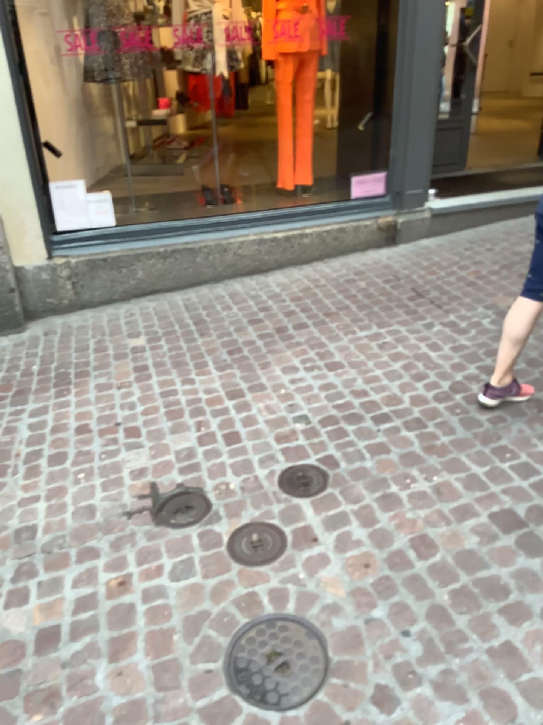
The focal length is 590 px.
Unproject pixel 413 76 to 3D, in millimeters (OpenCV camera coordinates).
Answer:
(978, -1906, 4055)

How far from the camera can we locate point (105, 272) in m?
3.92

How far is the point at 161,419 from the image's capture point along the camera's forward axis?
276 centimetres

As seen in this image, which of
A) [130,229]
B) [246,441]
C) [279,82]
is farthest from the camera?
[279,82]

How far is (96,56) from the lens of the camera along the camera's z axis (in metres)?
3.67

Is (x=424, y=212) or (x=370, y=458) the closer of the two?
(x=370, y=458)

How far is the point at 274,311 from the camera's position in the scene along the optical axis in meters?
3.69

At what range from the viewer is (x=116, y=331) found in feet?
11.9

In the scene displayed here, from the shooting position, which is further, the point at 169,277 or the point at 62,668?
the point at 169,277

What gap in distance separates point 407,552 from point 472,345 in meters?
1.49

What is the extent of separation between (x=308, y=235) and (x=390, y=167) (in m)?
0.81

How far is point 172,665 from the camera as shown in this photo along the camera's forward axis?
1659 mm

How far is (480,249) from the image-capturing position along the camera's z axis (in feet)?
14.1

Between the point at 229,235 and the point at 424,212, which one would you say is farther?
the point at 424,212

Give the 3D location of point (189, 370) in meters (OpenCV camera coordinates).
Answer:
(-0.43, 0.09, 3.14)

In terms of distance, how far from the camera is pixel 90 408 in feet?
9.50

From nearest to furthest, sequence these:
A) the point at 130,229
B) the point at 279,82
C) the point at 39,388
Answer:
the point at 39,388, the point at 130,229, the point at 279,82

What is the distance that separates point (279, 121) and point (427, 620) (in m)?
3.72

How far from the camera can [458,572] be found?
1.85 m

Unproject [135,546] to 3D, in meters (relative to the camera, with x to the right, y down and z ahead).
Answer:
(-0.47, 0.67, 2.08)

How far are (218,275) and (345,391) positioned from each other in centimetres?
167

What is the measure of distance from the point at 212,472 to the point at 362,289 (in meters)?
1.93

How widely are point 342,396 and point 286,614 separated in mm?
1214
